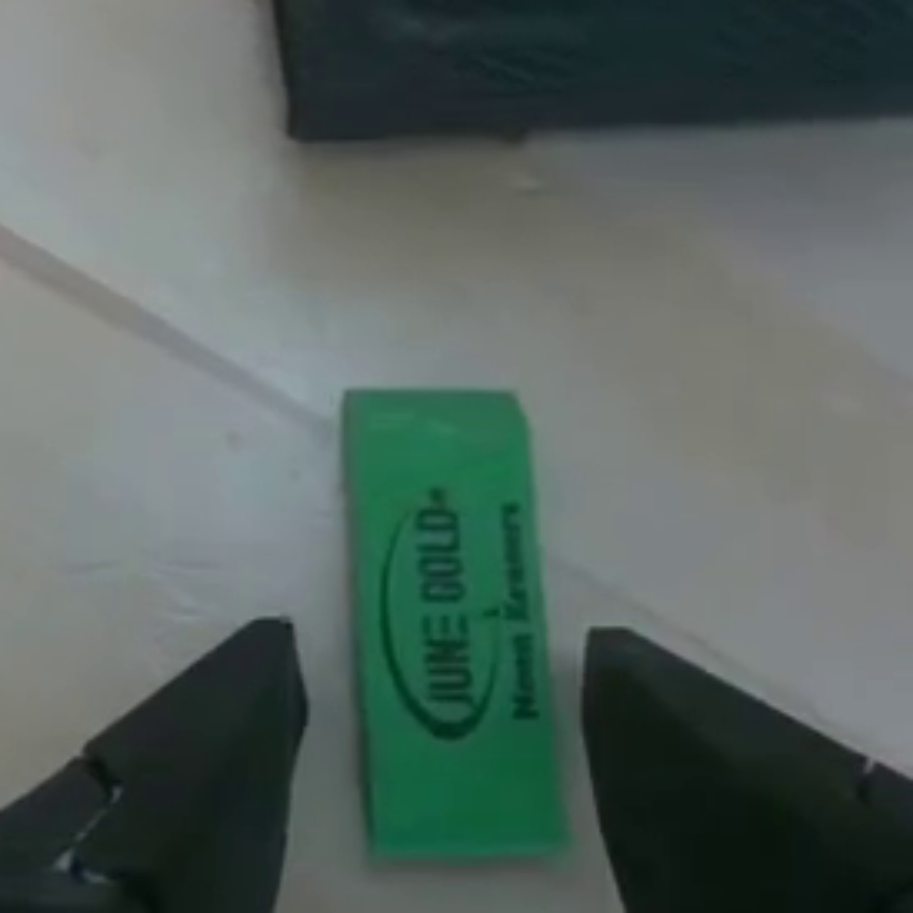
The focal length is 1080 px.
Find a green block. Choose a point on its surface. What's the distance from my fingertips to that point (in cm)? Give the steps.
Where the fingertips would meet: pixel (441, 662), depth ≈ 10.9 cm
Green block: pixel (434, 441), depth ≈ 11.1 cm
Forward = object depth - fingertip depth = 11.1 - 10.9 = 0.2 cm
Right of the fingertips ≈ 0.0 cm
Down from the fingertips ≈ -2.2 cm
Straight-line distance = sqrt(forward^2 + right^2 + down^2) = sqrt(0.2^2 + 0.0^2 + (-2.2)^2) = 2.2 cm
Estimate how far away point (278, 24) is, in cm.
12.5
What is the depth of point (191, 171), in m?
0.120
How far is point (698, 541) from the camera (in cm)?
11.5
